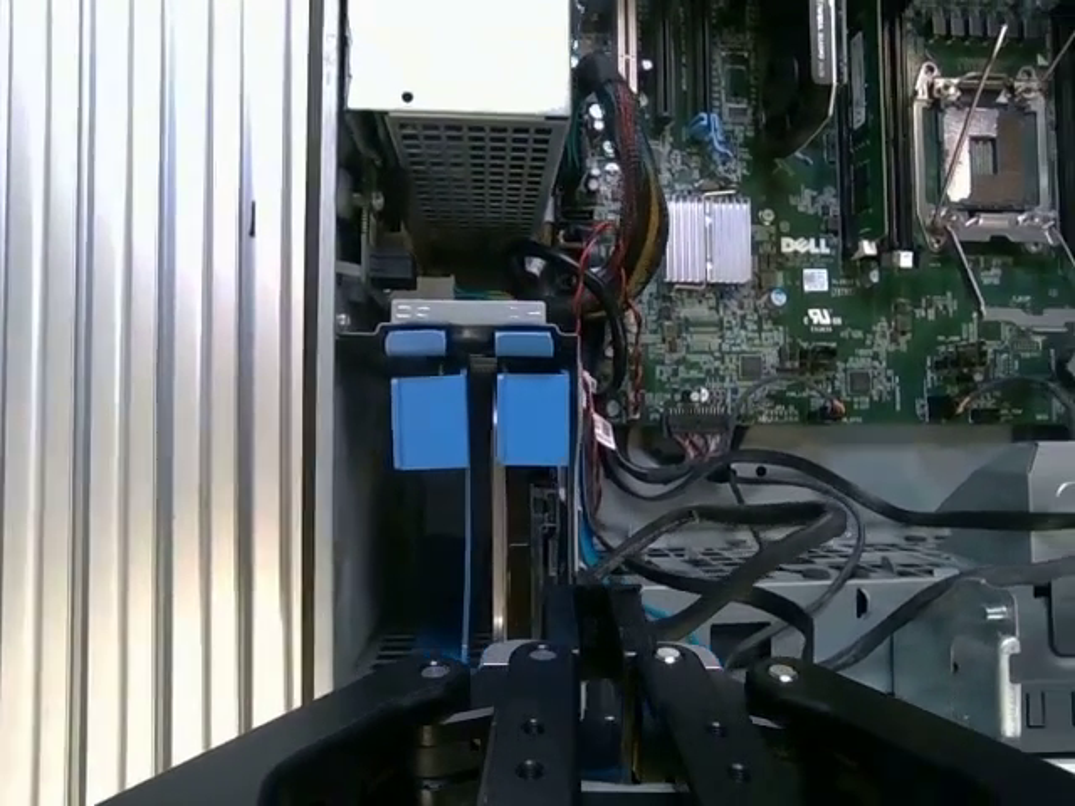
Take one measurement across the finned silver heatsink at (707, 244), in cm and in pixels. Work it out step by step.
Physical span ≈ 4.4 cm
Endpoints: (707, 197), (707, 284)
Span in the image = 284 - 197 = 87 px
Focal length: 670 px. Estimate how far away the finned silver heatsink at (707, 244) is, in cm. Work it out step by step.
Depth = focal length * physical span / span in the image = 670 * 4.4 / 87 = 33.9 cm
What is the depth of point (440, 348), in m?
0.184
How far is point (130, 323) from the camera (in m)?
0.325
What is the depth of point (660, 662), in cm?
10.7
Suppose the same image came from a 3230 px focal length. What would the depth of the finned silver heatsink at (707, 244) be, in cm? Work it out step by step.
Depth = focal length * physical span / span in the image = 3230 * 4.4 / 87 = 163.4 cm
